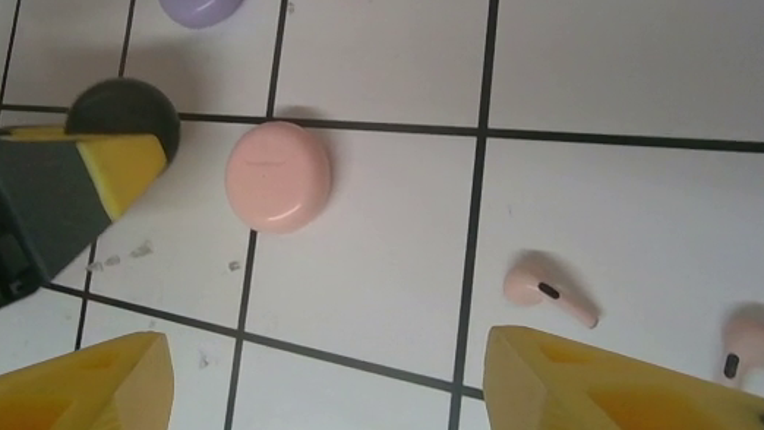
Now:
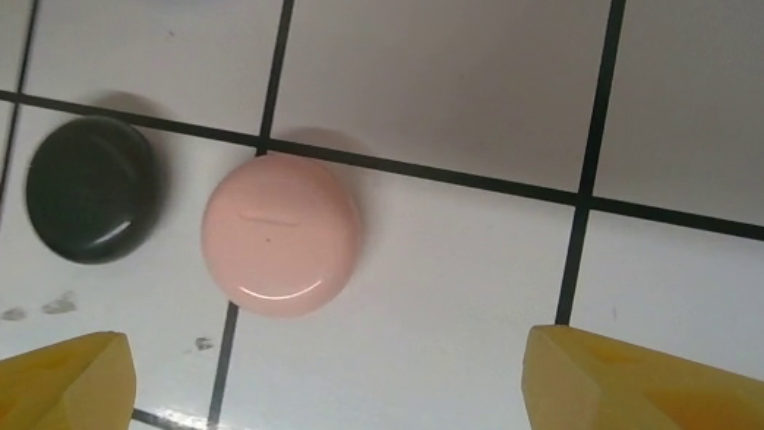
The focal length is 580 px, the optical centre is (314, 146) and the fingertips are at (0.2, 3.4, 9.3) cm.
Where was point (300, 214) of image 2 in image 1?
[284, 156]
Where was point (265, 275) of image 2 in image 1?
[264, 201]
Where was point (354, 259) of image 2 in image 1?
[330, 190]
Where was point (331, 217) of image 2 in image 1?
[305, 157]
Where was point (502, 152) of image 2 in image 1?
[424, 106]
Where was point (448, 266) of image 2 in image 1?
[393, 190]
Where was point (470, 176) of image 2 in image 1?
[404, 125]
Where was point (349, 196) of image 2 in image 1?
[320, 145]
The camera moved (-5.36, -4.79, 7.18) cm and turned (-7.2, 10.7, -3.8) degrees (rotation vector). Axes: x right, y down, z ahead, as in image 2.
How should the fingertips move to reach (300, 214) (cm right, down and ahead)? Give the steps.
In image 1: (284, 156)
Lens distortion: small
Corrected for the turn = (284, 156) rotated by (7.2, -10.7, 3.8) degrees = (174, 76)
Disparity in y = 76 - 214 = -138 px
Pixels from centre = 76 - 146 = -70 px
Depth = (focal length × move down - pixels from centre × move ahead) / disparity = (580 × (-4.79) - (-70) × 7.18) / (-138) = (-2778.2 - (-502.6)) / (-138) = -2275.6 / (-138) = 16.5 cm
Right of the camera = (x - centre x) × depth / focal length = (300 - 314) × 16.5 / 580 = -0.4 cm
Down from the camera = (y - centre y) × depth / focal length = (214 - 146) × 16.5 / 580 = 1.9 cm
From the fingertips = (right, down, depth) - fingertips = (-0.4, 1.9, 16.5) - (0.2, 3.4, 9.3) = (-0.6, -1.5, 7.2) cm
Between the fingers? no
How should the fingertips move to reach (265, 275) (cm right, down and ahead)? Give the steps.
In image 1: (264, 201)
Lens distortion: small
Corrected for the turn = (264, 201) rotated by (7.2, -10.7, 3.8) degrees = (151, 121)
Disparity in y = 121 - 275 = -154 px
Pixels from centre = 121 - 146 = -25 px
Depth = (focal length × move down - pixels from centre × move ahead) / disparity = (580 × (-4.79) - (-25) × 7.18) / (-154) = (-2778.2 - (-179.5)) / (-154) = -2598.7 / (-154) = 16.9 cm
Right of the camera = (x - centre x) × depth / focal length = (265 - 314) × 16.9 / 580 = -1.4 cm
Down from the camera = (y - centre y) × depth / focal length = (275 - 146) × 16.9 / 580 = 3.8 cm
From the fingertips = (right, down, depth) - fingertips = (-1.4, 3.8, 16.9) - (0.2, 3.4, 9.3) = (-1.6, 0.4, 7.6) cm
Between the fingers? no
